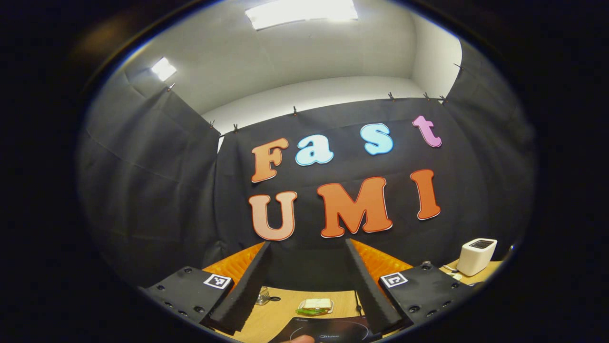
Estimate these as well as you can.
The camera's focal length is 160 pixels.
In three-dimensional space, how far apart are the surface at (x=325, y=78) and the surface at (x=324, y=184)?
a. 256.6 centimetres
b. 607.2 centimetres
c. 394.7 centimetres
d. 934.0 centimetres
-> a.
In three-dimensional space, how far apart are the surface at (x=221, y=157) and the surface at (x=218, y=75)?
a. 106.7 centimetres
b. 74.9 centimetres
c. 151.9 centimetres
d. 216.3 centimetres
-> d.
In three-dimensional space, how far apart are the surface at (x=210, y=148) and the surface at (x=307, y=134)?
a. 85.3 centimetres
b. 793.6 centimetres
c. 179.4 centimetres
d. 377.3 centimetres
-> a.
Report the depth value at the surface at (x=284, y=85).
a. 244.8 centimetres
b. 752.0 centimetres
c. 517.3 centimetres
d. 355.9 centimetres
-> a.
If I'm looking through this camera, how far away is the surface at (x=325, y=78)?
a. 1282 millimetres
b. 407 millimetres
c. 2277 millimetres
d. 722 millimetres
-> c.
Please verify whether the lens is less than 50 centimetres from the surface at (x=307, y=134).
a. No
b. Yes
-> a.
